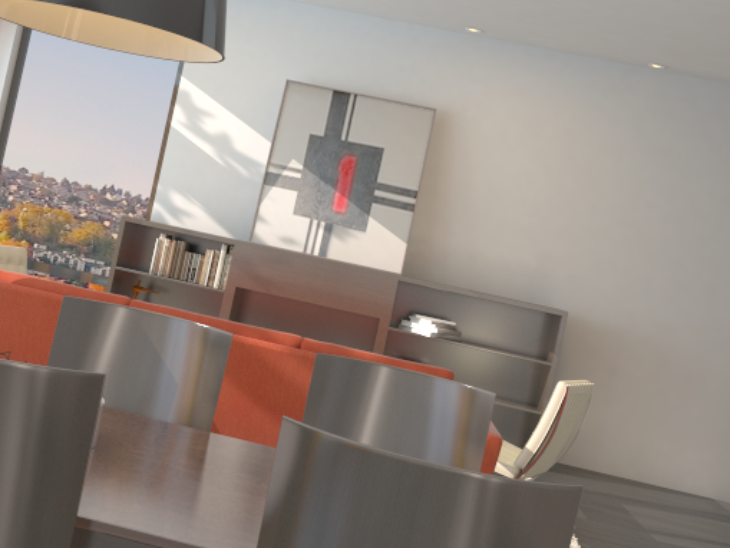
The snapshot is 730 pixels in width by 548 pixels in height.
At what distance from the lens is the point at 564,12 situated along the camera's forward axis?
28.6 feet

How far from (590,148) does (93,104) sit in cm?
401

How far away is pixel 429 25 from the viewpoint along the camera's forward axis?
397 inches

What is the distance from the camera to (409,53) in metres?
10.2

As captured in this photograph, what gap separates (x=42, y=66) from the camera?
1032 centimetres

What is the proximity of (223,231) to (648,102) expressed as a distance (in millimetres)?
3493

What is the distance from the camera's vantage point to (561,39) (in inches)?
381

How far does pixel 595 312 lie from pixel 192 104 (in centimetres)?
358

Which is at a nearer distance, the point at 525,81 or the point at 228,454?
the point at 228,454

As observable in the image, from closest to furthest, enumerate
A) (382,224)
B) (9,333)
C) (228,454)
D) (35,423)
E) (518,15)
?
(35,423) → (228,454) → (9,333) → (518,15) → (382,224)

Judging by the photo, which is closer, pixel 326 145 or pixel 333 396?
pixel 333 396

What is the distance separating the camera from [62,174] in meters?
10.3

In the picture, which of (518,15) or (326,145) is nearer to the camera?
(518,15)

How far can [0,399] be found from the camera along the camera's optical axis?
6.34ft

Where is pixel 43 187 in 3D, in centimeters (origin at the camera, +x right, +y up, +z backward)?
(-266, 71, -1032)

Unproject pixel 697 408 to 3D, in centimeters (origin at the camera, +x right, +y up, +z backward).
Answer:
(252, -101, -1017)

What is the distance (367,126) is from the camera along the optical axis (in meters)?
10.0

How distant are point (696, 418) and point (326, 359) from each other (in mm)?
7313

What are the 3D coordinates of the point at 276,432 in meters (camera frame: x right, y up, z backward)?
(-0.38, -0.67, -5.43)

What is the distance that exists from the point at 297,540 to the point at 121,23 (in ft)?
4.95

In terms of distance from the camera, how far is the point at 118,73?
10.3 meters

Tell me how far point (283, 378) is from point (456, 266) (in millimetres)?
4961

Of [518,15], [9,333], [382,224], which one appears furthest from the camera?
[382,224]
